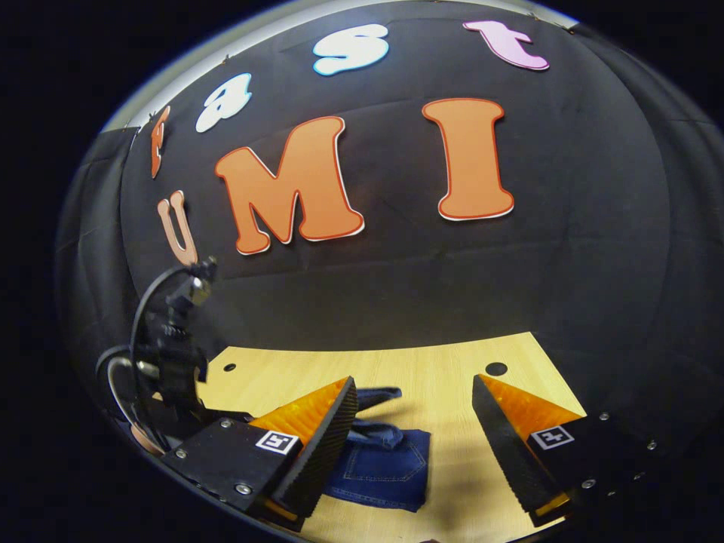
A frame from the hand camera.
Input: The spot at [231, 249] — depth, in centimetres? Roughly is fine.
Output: 60 centimetres.
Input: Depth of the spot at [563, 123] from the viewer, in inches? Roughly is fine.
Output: 10 inches.
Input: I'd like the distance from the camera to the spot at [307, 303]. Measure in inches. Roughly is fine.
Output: 24 inches.
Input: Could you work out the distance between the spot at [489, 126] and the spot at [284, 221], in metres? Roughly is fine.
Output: 0.47 metres.
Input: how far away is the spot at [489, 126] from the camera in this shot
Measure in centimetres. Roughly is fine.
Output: 32 centimetres.
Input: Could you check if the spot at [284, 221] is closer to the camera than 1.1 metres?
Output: Yes.
